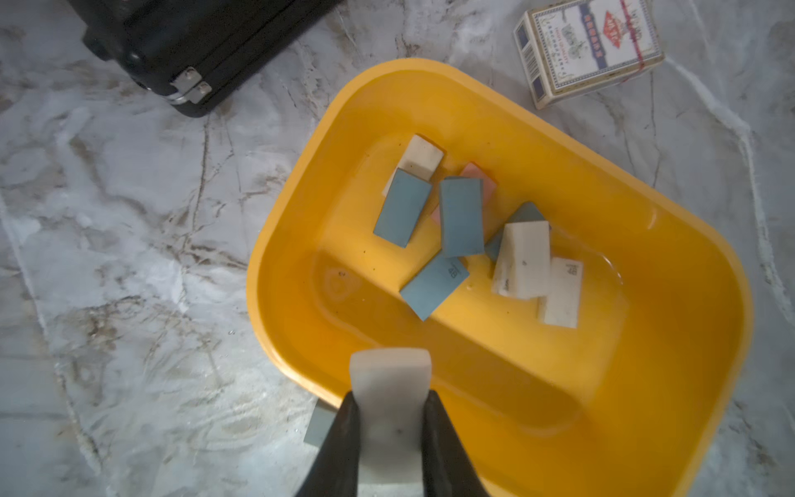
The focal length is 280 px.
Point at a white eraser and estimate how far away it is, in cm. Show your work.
Pixel: (559, 306)
Edge pixels: (556, 325), (566, 259)
Apparent span = √((566 − 556)² + (325 − 259)²) = 67 px
Actual span ≈ 4.3 cm
Distance = focal length × actual span ÷ apparent span = 280 × 4.3 ÷ 67 = 18.0 cm
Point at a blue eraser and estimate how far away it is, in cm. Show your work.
Pixel: (410, 190)
Edge pixels: (387, 240), (415, 176)
Apparent span = √((415 − 387)² + (240 − 176)²) = 70 px
Actual span ≈ 4.2 cm
Distance = focal length × actual span ÷ apparent span = 280 × 4.2 ÷ 70 = 16.8 cm
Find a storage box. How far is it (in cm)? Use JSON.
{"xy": [586, 44], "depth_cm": 19.2}
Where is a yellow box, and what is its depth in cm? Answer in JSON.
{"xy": [589, 409], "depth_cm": 19.5}
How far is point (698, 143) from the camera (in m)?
0.214
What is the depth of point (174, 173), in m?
0.195
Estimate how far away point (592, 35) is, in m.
0.193
